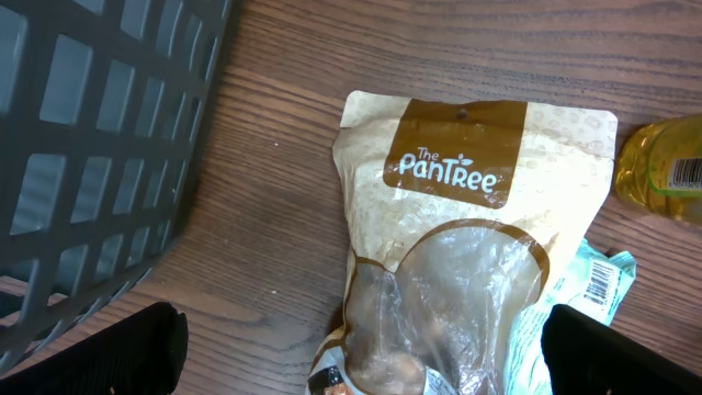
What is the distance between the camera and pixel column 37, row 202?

0.109 metres

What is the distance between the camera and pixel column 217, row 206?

0.257 metres

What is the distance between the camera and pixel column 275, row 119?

0.250 metres

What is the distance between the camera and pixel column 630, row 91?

0.233 metres

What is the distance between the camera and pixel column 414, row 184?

0.206 metres

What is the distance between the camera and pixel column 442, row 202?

0.202 metres

